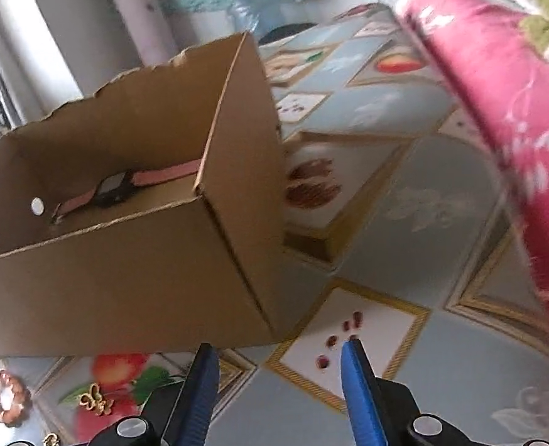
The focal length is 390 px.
* **the pink strap at x=121, y=187 z distance from camera:** 36.2 cm
* **depth gap the spot at pixel x=367, y=34 vs the spot at pixel x=237, y=316:** 28.9 cm
* **straight-line distance the pink strap at x=121, y=187 to the open cardboard box at x=96, y=275:** 21.5 cm
* **point-to-point distance the spot at pixel x=40, y=58–the spot at pixel x=407, y=228:** 188.4 cm
* **camera depth of the open cardboard box at x=96, y=275:** 16.7 cm
* **Euclidean the spot at pixel x=367, y=34–the spot at pixel x=205, y=213:** 45.2 cm
* **greater camera distance (the spot at pixel x=40, y=58, the spot at pixel x=174, y=325):** the spot at pixel x=40, y=58
* **the spot at pixel x=179, y=437 distance to camera:** 7.3 cm
